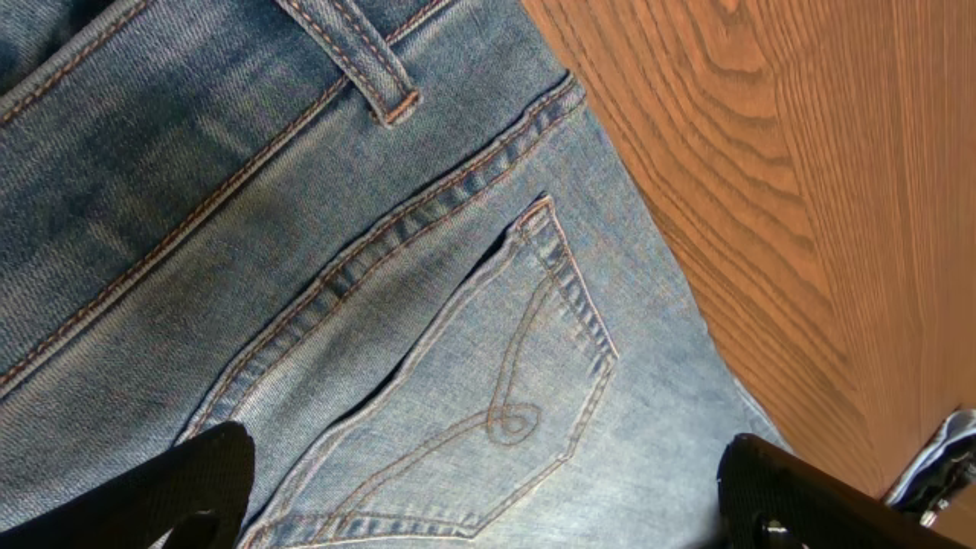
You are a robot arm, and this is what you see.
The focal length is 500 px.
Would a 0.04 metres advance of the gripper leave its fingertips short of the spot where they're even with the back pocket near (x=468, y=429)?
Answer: Yep.
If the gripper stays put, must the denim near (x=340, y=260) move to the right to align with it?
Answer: Yep.
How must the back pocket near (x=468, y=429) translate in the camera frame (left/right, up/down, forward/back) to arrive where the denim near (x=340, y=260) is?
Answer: Left 0.038 metres, then up 0.072 metres, then back 0.060 metres.
